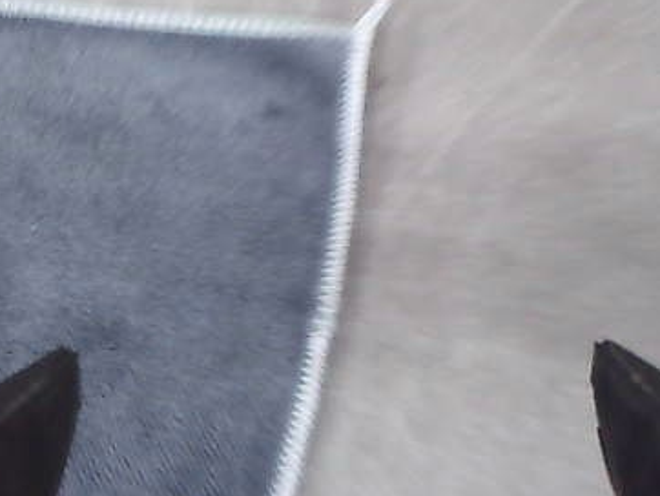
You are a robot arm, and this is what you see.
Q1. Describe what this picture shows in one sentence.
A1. A grey-blue cloth with white stitched edging lies on a pale beige surface, with two dark gripper tips showing at the lower corners.

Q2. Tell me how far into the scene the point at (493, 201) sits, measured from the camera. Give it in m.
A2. 0.255 m

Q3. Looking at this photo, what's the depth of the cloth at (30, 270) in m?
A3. 0.275 m

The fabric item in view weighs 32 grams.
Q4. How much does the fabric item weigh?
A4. The fabric item weighs 32 grams.

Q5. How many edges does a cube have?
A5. A cube has twelve edges.

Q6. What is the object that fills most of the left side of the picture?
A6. It is a piece of soft-looking fabric, such as a cleaning cloth.

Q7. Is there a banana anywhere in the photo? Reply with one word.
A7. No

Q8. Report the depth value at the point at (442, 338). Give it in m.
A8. 0.249 m

